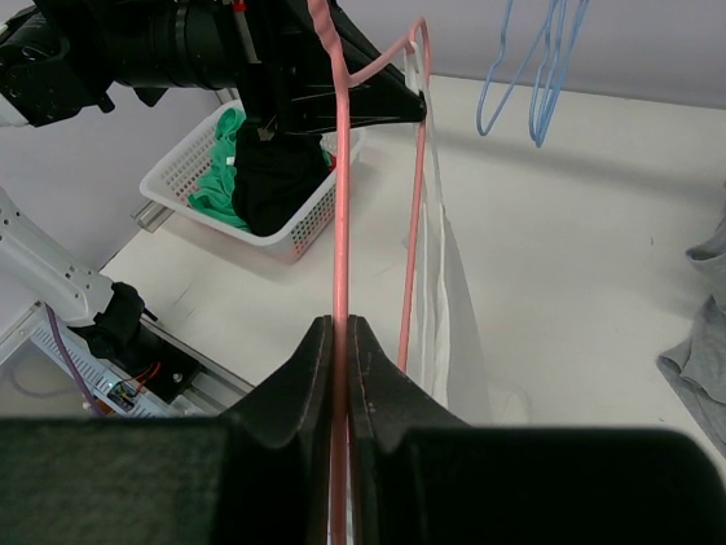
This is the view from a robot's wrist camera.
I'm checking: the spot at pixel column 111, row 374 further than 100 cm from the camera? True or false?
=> false
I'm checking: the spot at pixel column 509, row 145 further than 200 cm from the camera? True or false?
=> false
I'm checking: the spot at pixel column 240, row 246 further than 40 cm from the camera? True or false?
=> true
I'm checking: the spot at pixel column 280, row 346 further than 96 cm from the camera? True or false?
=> false
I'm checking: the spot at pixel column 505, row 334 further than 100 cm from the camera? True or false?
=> false
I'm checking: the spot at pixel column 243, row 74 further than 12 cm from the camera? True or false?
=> true
